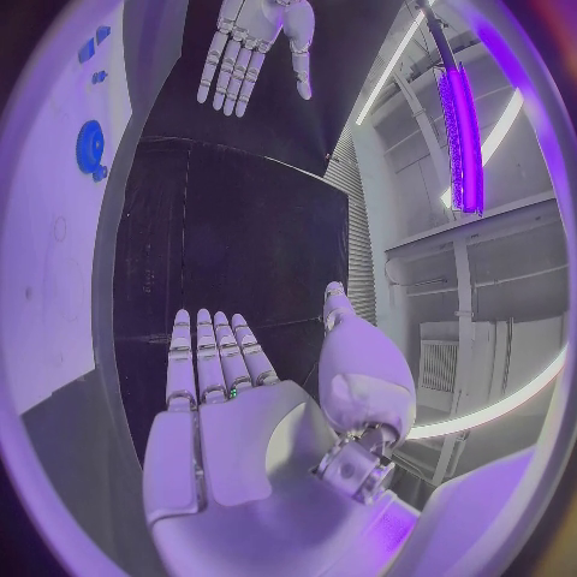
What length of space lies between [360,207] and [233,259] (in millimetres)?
1318

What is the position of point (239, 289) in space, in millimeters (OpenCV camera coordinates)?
(-211, 4, 781)

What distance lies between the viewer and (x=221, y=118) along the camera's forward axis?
0.616 metres

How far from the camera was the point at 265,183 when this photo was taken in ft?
2.765

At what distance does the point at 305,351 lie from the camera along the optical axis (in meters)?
0.972

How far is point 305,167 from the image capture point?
992mm

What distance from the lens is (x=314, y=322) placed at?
102.3 centimetres

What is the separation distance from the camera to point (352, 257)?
4.346 feet

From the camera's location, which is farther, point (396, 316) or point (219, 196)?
point (396, 316)

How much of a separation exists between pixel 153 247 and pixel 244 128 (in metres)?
0.660

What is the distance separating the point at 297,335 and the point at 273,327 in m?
0.169

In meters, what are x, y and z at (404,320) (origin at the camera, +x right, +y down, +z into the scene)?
(1.543, 0.329, 1.710)

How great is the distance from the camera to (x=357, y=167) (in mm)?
1491

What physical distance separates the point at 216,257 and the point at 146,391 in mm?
613

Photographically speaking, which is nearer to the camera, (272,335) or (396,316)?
(272,335)

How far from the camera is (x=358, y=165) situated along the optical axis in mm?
1514

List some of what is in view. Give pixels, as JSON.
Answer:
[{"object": "board", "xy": [48, 241]}, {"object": "gear", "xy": [90, 147]}]
